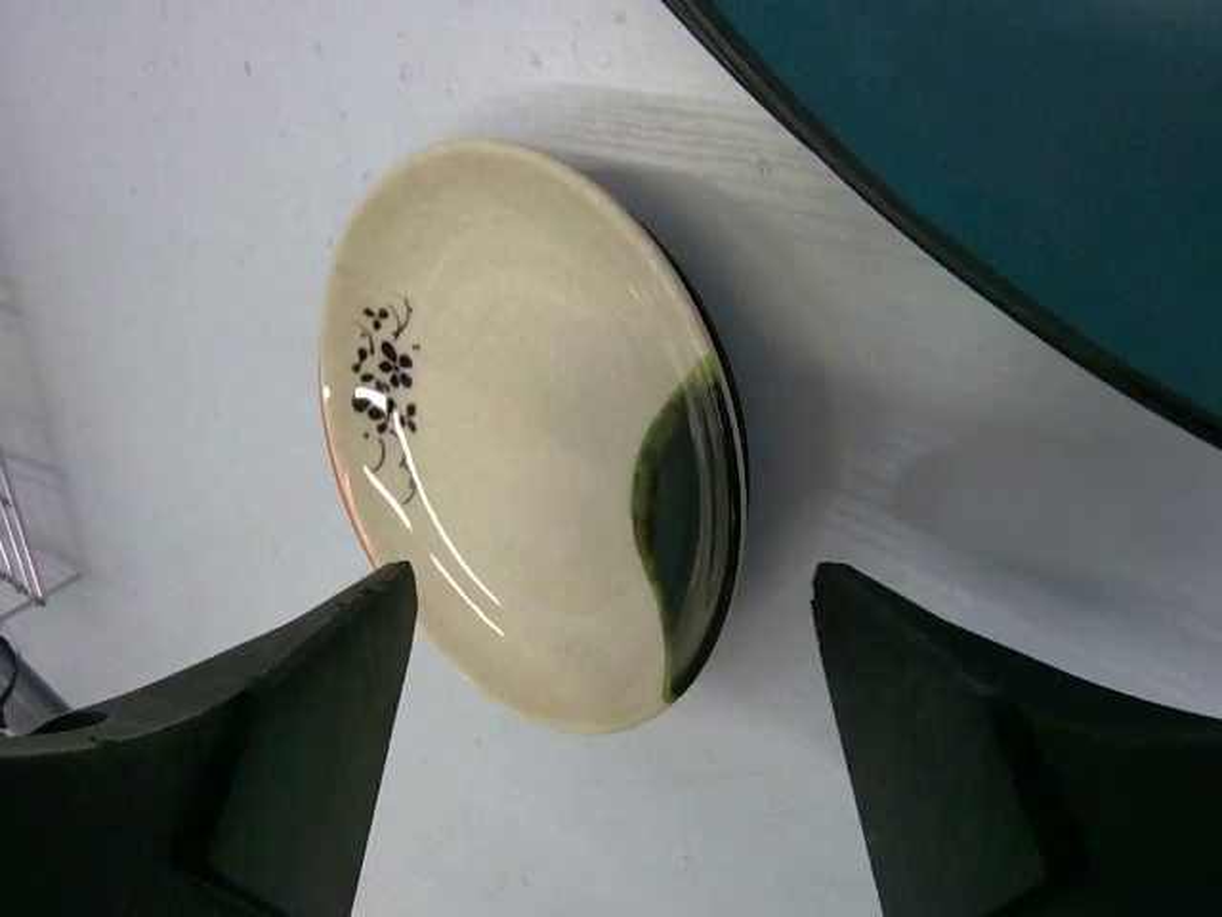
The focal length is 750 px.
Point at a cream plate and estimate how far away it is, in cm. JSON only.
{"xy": [531, 419], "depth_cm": 21.9}
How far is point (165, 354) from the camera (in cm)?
33.0
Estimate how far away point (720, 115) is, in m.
0.17
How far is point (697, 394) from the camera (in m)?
0.15
